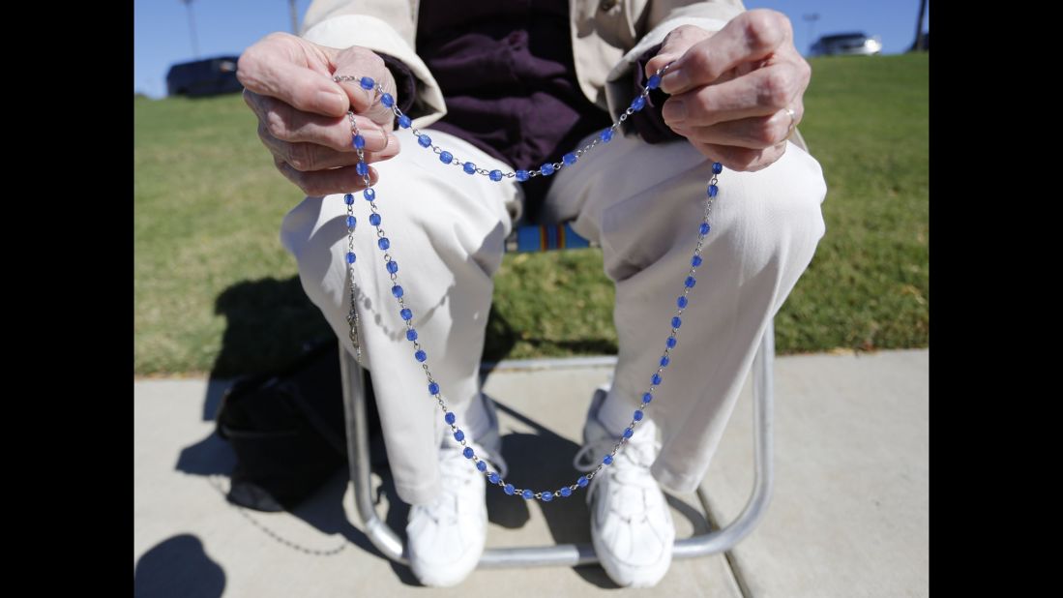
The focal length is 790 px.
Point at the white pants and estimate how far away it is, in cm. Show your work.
Position in the image: (634, 254)
Edge pixels: (310, 297), (808, 263)
Size in pixels = √((808 - 310)² + (297 - 263)²) = 499 px
True size ≈ 50.8 cm
Distance from the camera = focal length · true size / size in pixels = 790 · 50.8 / 499 = 80.4 cm
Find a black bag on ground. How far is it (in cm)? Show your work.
Position in the image: (286, 430)
Edge pixels: (248, 506), (333, 339)
Size in pixels = √((333 - 248)² + (506 - 339)²) = 187 px
True size ≈ 23.6 cm
Distance from the camera = focal length · true size / size in pixels = 790 · 23.6 / 187 = 99.7 cm
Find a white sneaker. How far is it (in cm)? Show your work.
Position in the image: (627, 503)
Edge pixels: (600, 388), (644, 586)
Size in pixels = √((644 - 600)² + (586 - 388)²) = 203 px
True size ≈ 23.3 cm
Distance from the camera = focal length · true size / size in pixels = 790 · 23.3 / 203 = 90.7 cm
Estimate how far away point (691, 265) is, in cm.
77.9
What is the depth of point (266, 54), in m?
0.605
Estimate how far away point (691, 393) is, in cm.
84.4
